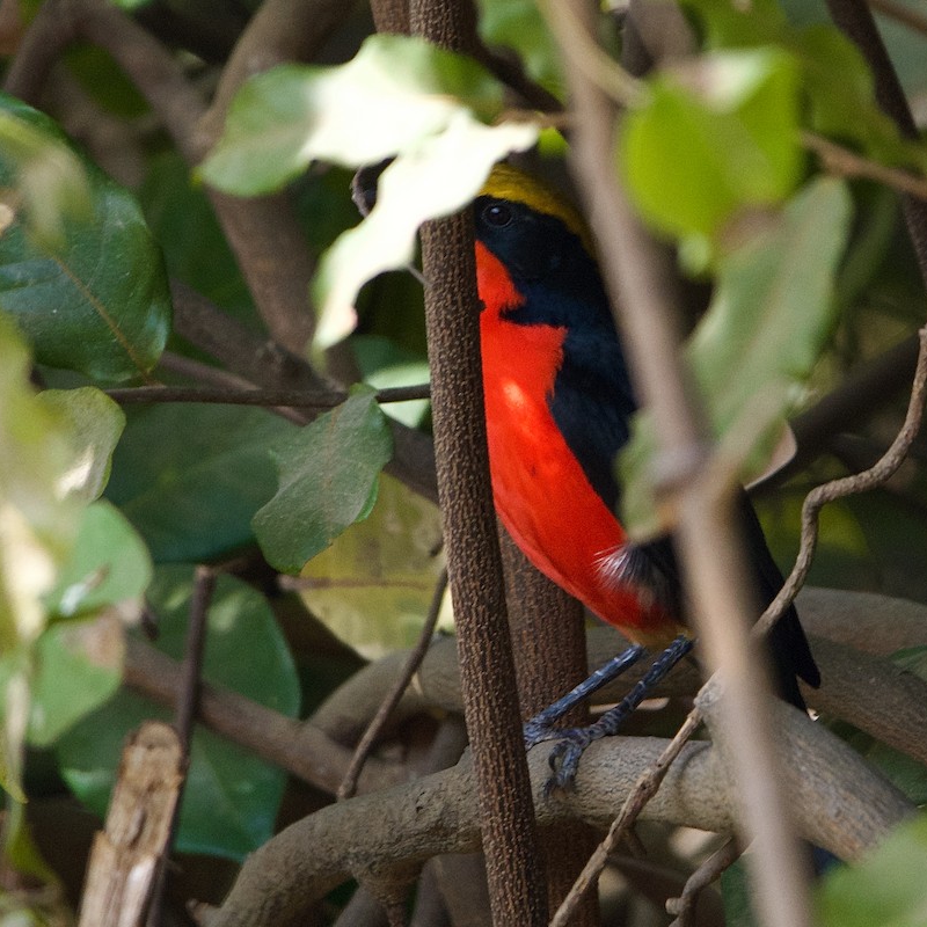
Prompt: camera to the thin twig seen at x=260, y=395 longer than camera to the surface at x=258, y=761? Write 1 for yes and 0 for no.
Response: 0

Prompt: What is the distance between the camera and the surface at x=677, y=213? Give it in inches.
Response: Approximately 11.6 in.

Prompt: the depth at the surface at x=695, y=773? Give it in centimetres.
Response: Approximately 45.8 cm.

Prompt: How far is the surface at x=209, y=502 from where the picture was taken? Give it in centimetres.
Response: Approximately 66.9 cm.

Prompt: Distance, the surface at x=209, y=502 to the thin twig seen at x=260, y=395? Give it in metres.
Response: Approximately 0.192 m.

